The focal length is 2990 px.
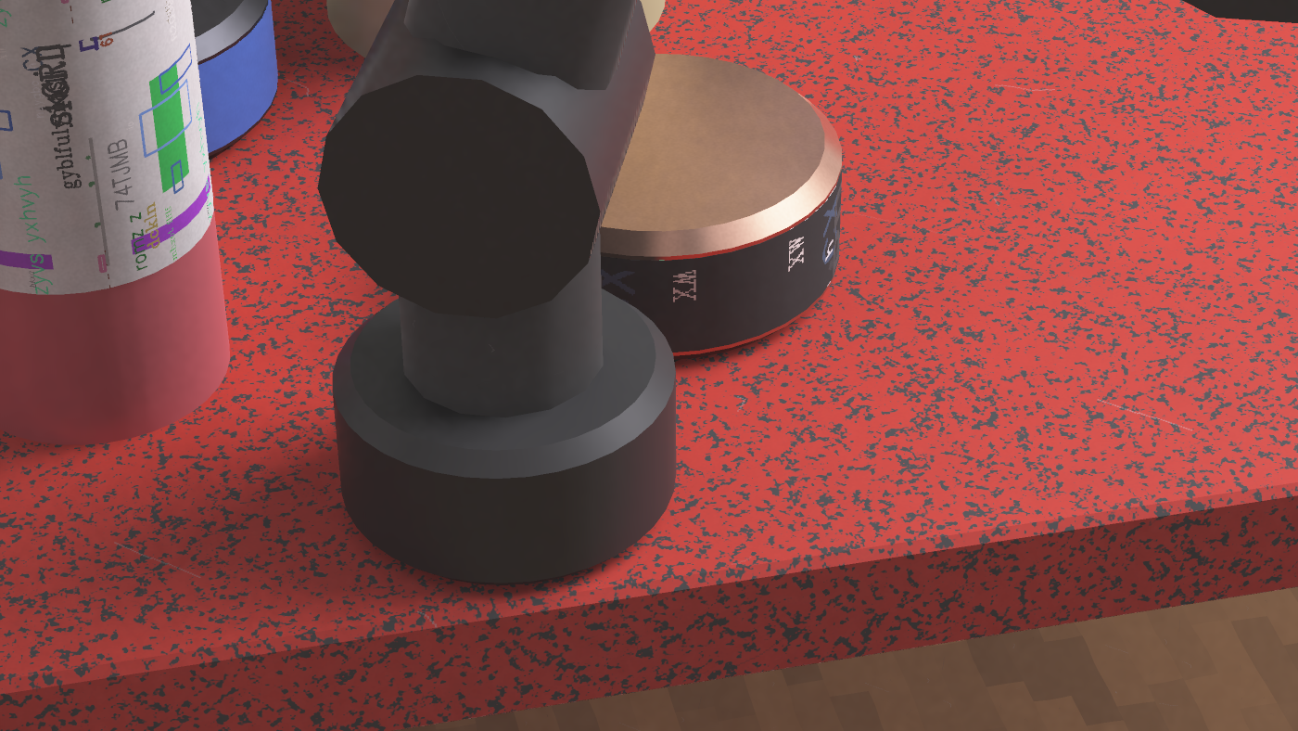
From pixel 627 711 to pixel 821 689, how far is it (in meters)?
0.125

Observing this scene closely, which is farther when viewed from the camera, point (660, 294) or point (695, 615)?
point (660, 294)

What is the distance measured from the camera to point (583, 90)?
22.13 inches

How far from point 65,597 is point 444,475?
85 millimetres

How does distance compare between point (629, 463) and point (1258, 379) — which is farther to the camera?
point (1258, 379)

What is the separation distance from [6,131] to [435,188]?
0.102 m

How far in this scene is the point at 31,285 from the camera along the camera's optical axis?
24.74 inches

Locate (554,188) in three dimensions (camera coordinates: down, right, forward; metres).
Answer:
(-0.033, -0.017, 0.556)

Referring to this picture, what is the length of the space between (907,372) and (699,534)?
7.4 centimetres

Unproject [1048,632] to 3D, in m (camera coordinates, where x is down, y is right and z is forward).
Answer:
(0.173, 0.259, 1.941)

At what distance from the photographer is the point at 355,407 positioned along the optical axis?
1.993 ft

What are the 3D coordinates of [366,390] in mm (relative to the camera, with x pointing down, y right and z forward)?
(5, -58, 610)

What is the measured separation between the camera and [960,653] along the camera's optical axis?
1925 mm

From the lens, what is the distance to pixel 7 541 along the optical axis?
0.627 meters

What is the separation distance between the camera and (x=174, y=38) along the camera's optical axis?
61.6 centimetres

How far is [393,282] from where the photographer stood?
1.888 feet

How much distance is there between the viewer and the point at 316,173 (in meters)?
0.742

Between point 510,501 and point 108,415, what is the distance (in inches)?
4.17

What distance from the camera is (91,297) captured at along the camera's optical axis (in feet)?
2.071

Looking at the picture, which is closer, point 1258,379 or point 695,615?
point 695,615
